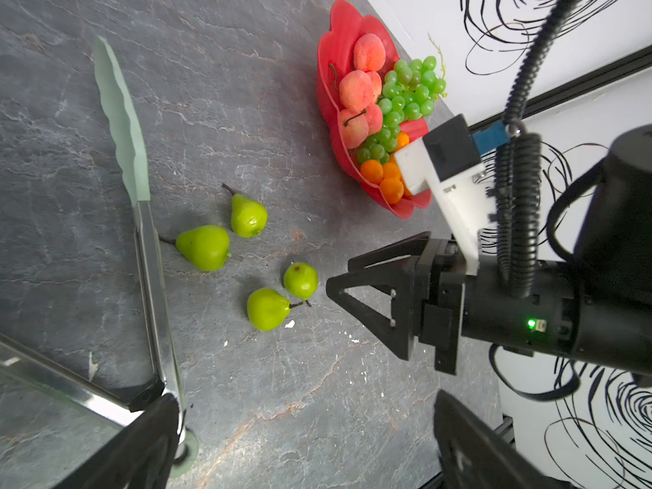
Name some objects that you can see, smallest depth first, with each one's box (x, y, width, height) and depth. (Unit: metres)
green pear: [175, 225, 55, 46]; 0.183 m
green pear: [247, 288, 45, 43]; 0.209 m
green pear: [222, 184, 46, 54]; 0.212 m
green apple: [283, 262, 35, 39]; 0.241 m
peach: [339, 70, 35, 43]; 0.317 m
peach: [338, 109, 31, 40]; 0.320 m
red fruit bowl: [317, 0, 115, 219]; 0.342 m
small orange fruit: [380, 178, 24, 27]; 0.345 m
small orange fruit: [360, 159, 24, 26]; 0.346 m
peach: [363, 104, 20, 31]; 0.347 m
peach: [354, 33, 31, 38]; 0.351 m
green grape bunch: [356, 55, 90, 109]; 0.383 m

